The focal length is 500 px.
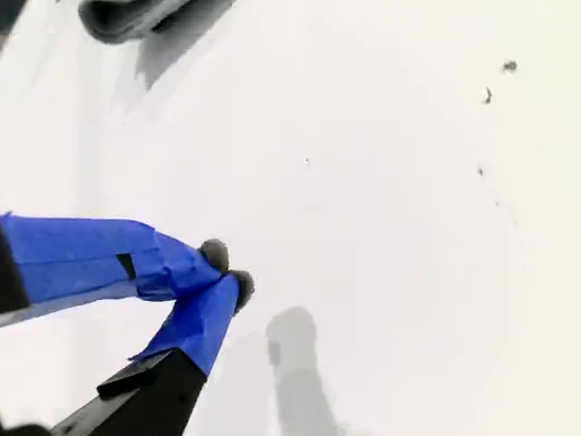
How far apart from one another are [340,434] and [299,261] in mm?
51

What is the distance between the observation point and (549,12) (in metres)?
0.129

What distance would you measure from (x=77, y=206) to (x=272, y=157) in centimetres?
16.5

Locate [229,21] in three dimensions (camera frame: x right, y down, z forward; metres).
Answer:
(-0.028, -0.089, 0.232)

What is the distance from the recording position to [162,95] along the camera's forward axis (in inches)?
10.08

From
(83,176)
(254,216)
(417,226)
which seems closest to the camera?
(417,226)

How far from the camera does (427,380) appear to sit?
4.70 inches

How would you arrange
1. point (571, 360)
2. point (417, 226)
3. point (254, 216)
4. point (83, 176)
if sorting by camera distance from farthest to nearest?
point (83, 176) → point (254, 216) → point (417, 226) → point (571, 360)

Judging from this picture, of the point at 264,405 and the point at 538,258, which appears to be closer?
the point at 538,258

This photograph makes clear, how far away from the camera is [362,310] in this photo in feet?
0.449

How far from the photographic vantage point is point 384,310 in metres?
0.133

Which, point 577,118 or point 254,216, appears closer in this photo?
point 577,118

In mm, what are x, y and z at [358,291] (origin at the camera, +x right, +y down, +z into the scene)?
(19, 20, 140)

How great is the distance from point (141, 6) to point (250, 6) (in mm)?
68

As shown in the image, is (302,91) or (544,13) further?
(302,91)

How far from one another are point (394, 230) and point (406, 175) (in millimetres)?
15

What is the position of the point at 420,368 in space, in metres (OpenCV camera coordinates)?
(0.031, 0.036, 0.122)

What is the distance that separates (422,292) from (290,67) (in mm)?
101

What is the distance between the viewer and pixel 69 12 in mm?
431

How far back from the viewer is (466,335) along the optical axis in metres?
0.117

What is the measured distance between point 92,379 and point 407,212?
0.163m

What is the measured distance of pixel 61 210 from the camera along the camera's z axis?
0.308 m

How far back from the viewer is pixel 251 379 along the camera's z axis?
6.20 inches
